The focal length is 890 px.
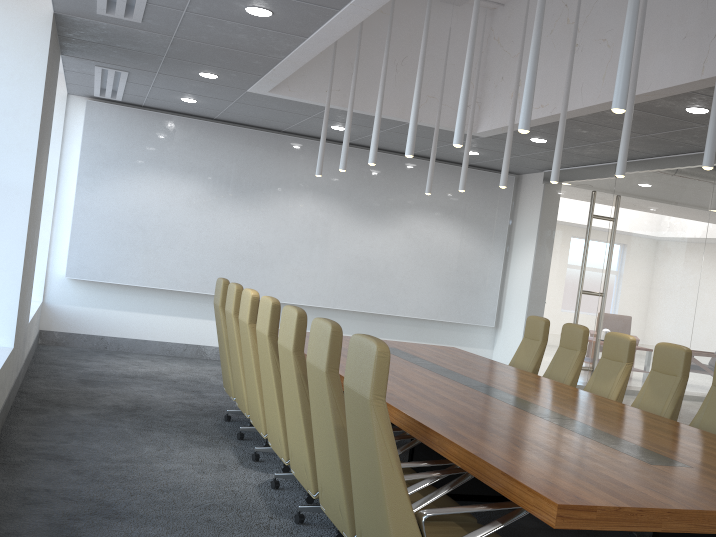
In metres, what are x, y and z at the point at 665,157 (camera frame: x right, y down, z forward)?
(3.73, -1.35, 10.66)

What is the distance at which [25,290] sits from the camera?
8482 mm

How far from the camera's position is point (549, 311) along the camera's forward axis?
12.9m

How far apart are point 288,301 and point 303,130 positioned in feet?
8.33

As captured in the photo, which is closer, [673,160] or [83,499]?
[83,499]

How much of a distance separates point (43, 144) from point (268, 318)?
3678 millimetres

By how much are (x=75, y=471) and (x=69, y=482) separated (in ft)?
0.96

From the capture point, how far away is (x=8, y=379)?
7621mm

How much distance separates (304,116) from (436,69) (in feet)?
6.25

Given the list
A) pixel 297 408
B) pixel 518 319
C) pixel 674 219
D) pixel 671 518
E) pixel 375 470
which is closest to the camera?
pixel 671 518

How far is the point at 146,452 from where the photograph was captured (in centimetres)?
713

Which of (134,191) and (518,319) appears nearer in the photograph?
(134,191)

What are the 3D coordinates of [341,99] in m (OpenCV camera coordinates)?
(-0.19, -1.96, 10.38)

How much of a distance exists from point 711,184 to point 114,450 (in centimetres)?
693

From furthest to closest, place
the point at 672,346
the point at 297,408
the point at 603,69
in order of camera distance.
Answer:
the point at 603,69, the point at 672,346, the point at 297,408

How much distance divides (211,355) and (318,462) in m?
8.43

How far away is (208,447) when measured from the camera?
757 cm

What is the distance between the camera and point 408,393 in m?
6.00

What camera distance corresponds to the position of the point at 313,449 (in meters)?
5.37

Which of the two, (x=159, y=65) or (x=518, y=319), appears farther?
(x=518, y=319)

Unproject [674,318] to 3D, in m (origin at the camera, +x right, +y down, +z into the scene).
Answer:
(3.67, 0.58, 10.13)

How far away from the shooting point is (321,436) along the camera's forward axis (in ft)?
16.1

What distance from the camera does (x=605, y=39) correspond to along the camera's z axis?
8257 mm
